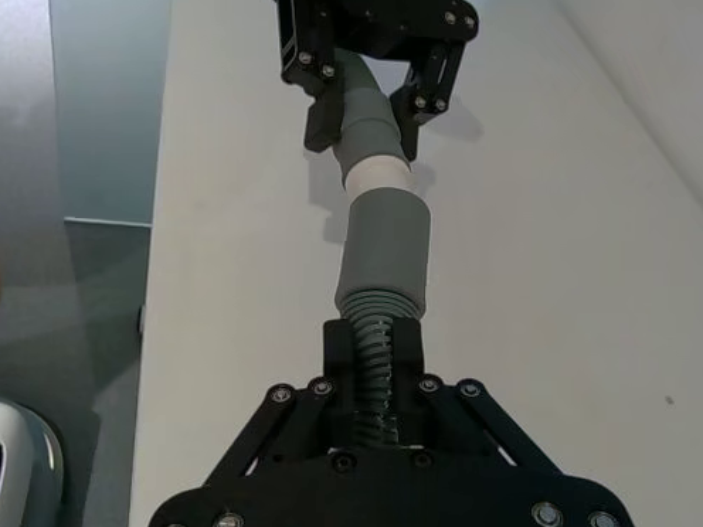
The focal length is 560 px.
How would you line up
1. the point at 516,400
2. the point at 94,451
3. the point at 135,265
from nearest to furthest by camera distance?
the point at 516,400 < the point at 94,451 < the point at 135,265

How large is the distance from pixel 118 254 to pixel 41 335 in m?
0.242

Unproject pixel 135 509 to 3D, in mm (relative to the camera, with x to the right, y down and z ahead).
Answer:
(-94, 107, 240)

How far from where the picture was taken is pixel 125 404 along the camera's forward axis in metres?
1.053

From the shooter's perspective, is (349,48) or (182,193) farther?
(182,193)

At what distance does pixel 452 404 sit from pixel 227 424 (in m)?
0.167

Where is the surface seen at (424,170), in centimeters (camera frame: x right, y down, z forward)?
(5.5, -7.0, 42.3)

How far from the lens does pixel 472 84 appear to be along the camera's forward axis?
0.512 meters

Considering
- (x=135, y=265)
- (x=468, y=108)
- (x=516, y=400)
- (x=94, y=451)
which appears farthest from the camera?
(x=135, y=265)

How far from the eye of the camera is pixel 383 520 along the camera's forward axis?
10.6 centimetres

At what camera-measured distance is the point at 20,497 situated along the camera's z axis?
63.8 cm

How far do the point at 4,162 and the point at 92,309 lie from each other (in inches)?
20.14

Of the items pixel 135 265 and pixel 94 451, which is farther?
pixel 135 265

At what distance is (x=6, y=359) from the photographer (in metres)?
1.065

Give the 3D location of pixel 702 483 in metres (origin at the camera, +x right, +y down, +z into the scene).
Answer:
(0.194, 0.122, 0.305)

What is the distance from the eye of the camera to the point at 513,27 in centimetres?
61.9

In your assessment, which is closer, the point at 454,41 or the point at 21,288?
the point at 454,41

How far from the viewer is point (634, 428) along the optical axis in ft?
1.040

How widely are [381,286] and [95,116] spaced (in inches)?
41.92

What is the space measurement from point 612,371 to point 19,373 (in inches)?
42.37

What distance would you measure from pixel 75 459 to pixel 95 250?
1.577ft

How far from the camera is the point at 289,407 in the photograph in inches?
5.76

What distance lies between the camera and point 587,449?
30.4cm
